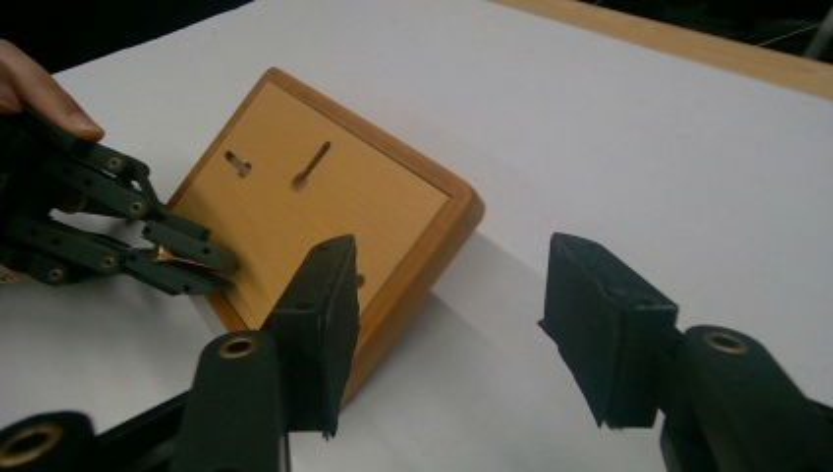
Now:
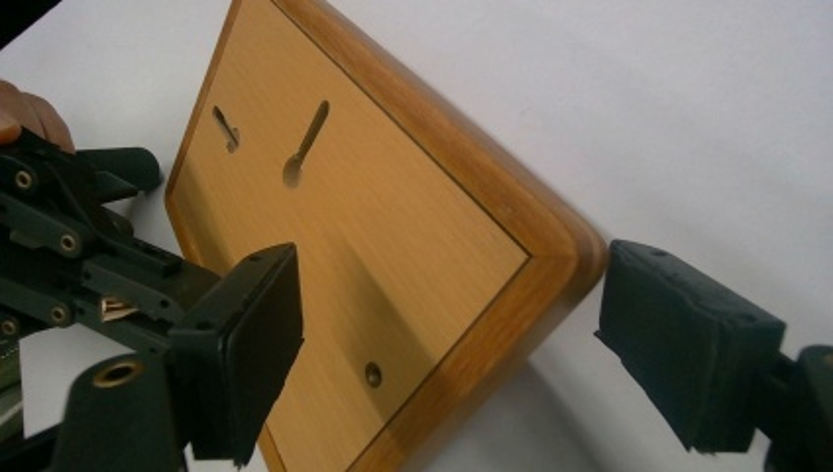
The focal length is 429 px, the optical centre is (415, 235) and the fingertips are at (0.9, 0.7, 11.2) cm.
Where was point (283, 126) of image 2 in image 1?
[292, 157]
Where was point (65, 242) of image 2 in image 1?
[134, 207]
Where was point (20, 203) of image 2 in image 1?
[105, 179]
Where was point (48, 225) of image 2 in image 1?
[124, 195]
